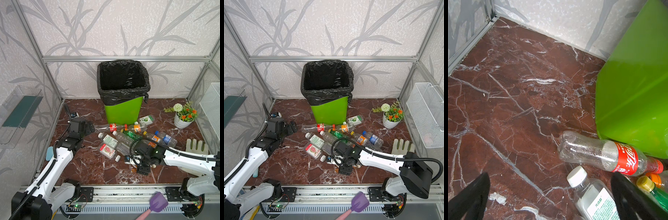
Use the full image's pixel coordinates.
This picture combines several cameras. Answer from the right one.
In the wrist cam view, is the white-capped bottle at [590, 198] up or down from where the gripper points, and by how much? Down: 150mm.
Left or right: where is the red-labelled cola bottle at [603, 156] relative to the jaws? Right.
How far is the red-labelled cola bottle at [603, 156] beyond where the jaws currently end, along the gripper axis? 123mm.
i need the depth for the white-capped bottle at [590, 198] 226mm.
